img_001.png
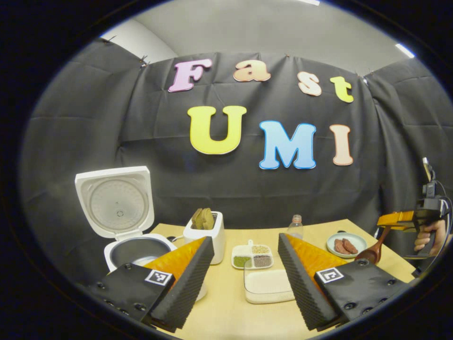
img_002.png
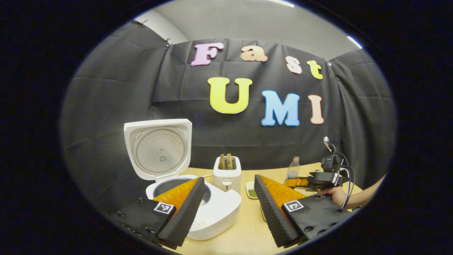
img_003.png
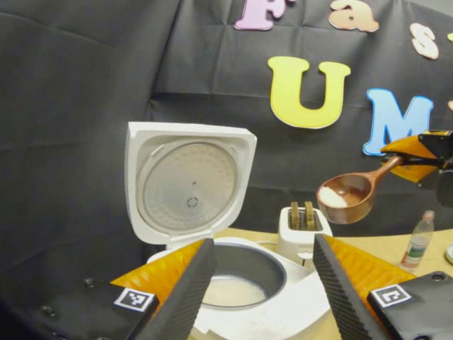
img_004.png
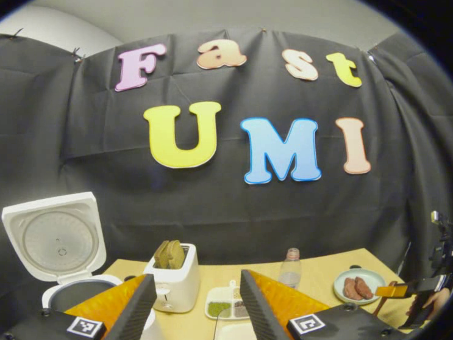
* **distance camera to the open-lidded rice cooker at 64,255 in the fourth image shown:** 327 millimeters.
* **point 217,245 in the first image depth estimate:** 509 millimeters.
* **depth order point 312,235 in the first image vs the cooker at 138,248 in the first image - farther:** Point 312,235 in the first image.
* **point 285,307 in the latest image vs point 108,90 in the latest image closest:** Point 285,307 in the latest image.
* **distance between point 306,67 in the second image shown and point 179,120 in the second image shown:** 1328 millimeters.
